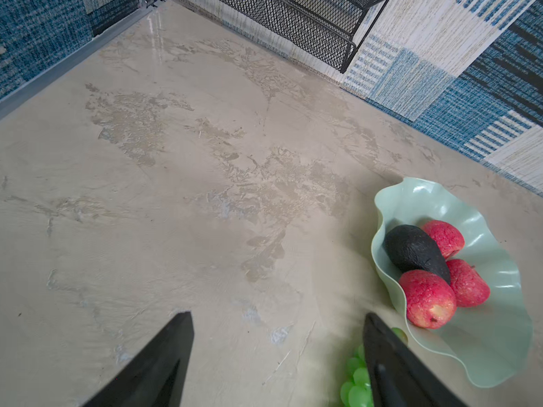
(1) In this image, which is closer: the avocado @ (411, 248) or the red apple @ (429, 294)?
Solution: the red apple
